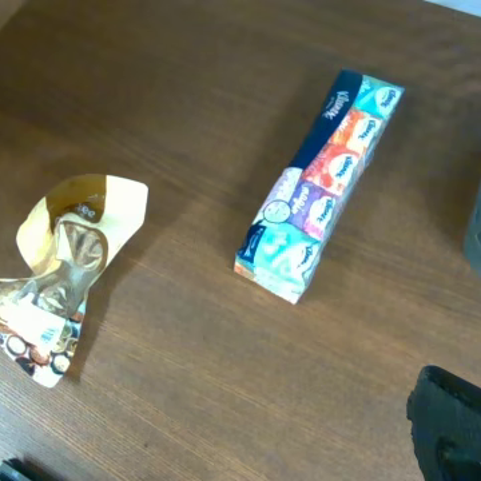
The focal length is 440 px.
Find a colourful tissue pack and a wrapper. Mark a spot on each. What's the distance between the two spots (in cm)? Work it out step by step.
Colourful tissue pack: pixel (277, 259), depth ~ 40.0 cm
Wrapper: pixel (24, 311), depth ~ 40.8 cm
Offset across the image ~ 24.1 cm
Depth offset = 40.8 - 40.0 = 0.8 cm
Straight-line distance = sqrt(offset across the image**2 + depth offset**2) = sqrt(24.1**2 + 0.8**2) = 24.1 cm
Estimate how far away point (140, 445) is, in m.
0.400
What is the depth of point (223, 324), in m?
0.439
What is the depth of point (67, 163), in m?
0.522
